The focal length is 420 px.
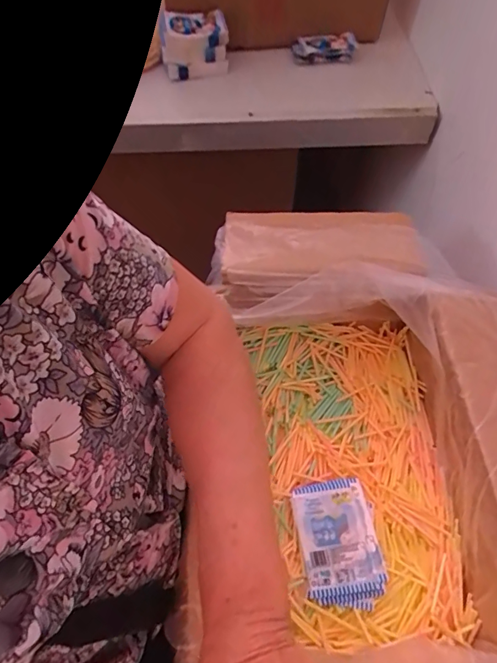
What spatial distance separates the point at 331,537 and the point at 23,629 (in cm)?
31.2

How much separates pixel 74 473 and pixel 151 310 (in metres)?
0.116

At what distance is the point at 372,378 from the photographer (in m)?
0.553

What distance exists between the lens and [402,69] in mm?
735

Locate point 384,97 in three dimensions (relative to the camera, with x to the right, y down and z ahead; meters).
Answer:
(0.255, -0.437, 0.791)

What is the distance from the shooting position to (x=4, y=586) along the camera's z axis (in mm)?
224

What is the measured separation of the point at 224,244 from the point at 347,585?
1.297 feet

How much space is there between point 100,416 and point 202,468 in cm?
8.1

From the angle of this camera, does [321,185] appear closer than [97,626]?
No

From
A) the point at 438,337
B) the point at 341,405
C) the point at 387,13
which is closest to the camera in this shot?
the point at 438,337

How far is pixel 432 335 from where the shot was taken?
45.1 cm

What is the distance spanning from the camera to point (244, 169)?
2.303 feet

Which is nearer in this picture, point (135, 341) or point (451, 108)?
point (135, 341)

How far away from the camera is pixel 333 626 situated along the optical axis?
0.414 m

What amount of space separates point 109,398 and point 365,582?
32.9 centimetres

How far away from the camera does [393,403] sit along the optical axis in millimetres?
538

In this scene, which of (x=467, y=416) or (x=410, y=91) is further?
(x=410, y=91)

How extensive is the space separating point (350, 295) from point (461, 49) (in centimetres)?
39.1

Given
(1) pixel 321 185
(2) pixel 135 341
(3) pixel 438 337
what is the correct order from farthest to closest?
1. (1) pixel 321 185
2. (3) pixel 438 337
3. (2) pixel 135 341

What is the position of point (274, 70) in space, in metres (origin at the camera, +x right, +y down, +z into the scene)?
(0.044, -0.435, 0.707)

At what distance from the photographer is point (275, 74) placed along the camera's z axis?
0.701 metres

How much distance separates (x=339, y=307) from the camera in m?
0.488

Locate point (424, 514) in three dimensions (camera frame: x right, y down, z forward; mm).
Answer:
(193, 201, 464)
